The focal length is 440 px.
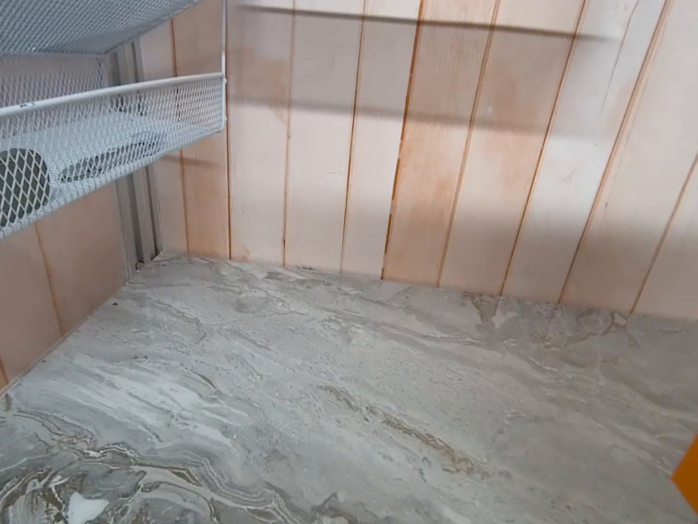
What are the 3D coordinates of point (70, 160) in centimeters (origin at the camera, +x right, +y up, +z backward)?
(-15.3, 5.1, -23.7)

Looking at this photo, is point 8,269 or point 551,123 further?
point 551,123

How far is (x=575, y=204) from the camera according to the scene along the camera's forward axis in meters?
0.474

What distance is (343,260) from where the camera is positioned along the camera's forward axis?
1.669 feet

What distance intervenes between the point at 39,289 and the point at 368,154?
1.056 feet

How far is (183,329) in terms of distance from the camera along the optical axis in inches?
14.36

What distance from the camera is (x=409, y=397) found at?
1.042 ft

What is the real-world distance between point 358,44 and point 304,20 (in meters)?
0.052

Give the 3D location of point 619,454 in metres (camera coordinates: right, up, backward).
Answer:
(0.174, -0.118, -0.291)

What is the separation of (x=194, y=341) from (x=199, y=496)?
0.144m

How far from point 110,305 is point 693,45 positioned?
0.550m

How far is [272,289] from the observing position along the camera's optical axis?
0.442 meters

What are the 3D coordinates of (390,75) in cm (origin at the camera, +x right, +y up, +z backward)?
(3.6, 15.8, -42.8)

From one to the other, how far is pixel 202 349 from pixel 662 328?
1.406 feet

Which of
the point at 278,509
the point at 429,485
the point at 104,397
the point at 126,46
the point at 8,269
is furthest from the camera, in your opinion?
the point at 126,46

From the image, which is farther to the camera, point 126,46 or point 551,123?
point 551,123

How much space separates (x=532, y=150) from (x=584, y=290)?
0.160 m

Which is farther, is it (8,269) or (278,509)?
(8,269)

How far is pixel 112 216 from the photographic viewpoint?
44.0 centimetres

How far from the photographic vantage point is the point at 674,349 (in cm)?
40.9

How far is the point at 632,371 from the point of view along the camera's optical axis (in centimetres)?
37.3

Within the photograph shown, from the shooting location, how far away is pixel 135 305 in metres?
0.392

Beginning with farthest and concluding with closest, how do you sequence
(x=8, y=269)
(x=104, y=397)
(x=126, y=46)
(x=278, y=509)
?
(x=126, y=46) > (x=8, y=269) > (x=104, y=397) > (x=278, y=509)
